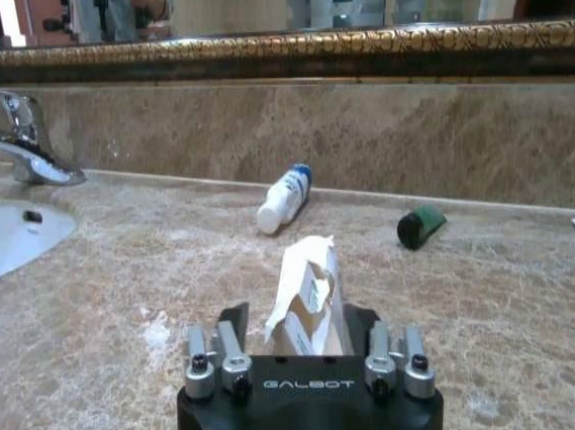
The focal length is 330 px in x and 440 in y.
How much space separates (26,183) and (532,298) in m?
0.765

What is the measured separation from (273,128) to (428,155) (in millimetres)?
237

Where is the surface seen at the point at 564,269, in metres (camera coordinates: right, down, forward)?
(0.267, 0.039, 0.322)

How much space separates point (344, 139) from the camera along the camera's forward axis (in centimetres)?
50.5

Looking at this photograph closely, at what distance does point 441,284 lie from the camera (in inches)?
11.94

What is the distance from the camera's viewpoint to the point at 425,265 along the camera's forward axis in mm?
329

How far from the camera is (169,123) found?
1.915 feet

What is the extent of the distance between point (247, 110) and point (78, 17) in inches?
53.66

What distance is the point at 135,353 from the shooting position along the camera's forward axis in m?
0.233

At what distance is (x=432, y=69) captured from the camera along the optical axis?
0.452 meters

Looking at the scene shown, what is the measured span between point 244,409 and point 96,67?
2.088ft

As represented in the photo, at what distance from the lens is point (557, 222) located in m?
0.412

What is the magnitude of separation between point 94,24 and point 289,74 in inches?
53.63

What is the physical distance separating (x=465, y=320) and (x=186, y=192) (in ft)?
1.371

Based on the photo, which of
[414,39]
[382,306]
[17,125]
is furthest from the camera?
[17,125]

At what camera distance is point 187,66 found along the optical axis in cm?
54.6

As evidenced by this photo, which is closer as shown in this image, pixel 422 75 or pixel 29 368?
pixel 29 368

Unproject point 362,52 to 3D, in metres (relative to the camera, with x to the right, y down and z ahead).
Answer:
(0.105, -0.172, 0.466)

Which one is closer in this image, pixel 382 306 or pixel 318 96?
pixel 382 306

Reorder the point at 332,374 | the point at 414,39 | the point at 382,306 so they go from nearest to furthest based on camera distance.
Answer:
1. the point at 332,374
2. the point at 382,306
3. the point at 414,39

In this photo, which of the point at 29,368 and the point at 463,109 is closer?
the point at 29,368

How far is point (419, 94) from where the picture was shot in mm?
463

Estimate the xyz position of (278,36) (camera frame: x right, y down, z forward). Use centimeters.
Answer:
(-1.4, -20.0, 49.1)
